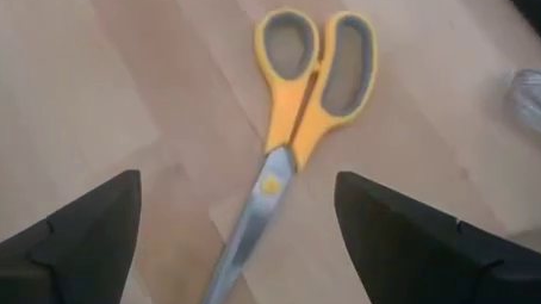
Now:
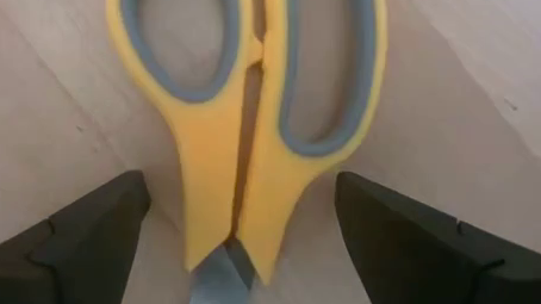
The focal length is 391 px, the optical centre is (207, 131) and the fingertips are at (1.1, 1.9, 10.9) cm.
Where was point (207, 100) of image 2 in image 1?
[291, 79]
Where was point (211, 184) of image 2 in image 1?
[280, 113]
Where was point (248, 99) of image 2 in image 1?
[308, 88]
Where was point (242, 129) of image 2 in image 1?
[303, 99]
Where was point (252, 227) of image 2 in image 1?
[299, 142]
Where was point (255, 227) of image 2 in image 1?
[300, 142]
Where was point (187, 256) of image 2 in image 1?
[265, 145]
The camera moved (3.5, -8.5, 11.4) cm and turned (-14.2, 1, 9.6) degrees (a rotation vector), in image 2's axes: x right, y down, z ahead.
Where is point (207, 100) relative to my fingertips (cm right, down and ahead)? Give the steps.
Match in image 1: (291, 79)
Lens distortion: small
With the camera's turn undone = (291, 79) rotated by (14.2, -1, -9.6) degrees = (271, -38)
Shift in y = -38 − 100 = -138 px
Pixels from centre = -38 − 131 = -169 px
Depth = (focal length × move down − pixels from centre × move ahead) ÷ shift = (391 × (-8.5) − (-169) × 11.4) ÷ (-138) = (-3323.5 − (-1926.6)) ÷ (-138) = -1396.9 ÷ (-138) = 10.1 cm
Right of the camera = (x − centre x) × depth ÷ focal length = (207 − 207) × 10.1 ÷ 391 = 0.0 cm
Down from the camera = (y − centre y) × depth ÷ focal length = (100 − 131) × 10.1 ÷ 391 = -0.8 cm
Offset = (right, down, depth) − fingertips = (0.0, -0.8, 10.1) − (1.1, 1.9, 10.9) = (-1.1, -2.7, -0.8) cm
Would the fingertips close on that exact spot? no
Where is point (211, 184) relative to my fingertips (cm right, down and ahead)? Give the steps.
Match in image 1: (280, 113)
Lens distortion: small
With the camera's turn undone = (280, 113) rotated by (14.2, -1, -9.6) degrees = (264, 1)
Shift in y = 1 − 184 = -183 px
Pixels from centre = 1 − 131 = -130 px
Depth = (focal length × move down − pixels from centre × move ahead) ÷ shift = (391 × (-8.5) − (-130) × 11.4) ÷ (-183) = (-3323.5 − (-1482)) ÷ (-183) = -1841.5 ÷ (-183) = 10.1 cm
Right of the camera = (x − centre x) × depth ÷ focal length = (211 − 207) × 10.1 ÷ 391 = 0.1 cm
Down from the camera = (y − centre y) × depth ÷ focal length = (184 − 131) × 10.1 ÷ 391 = 1.4 cm
Offset = (right, down, depth) − fingertips = (0.1, 1.4, 10.1) − (1.1, 1.9, 10.9) = (-1.0, -0.5, -0.8) cm
Would the fingertips close on that exact spot? yes
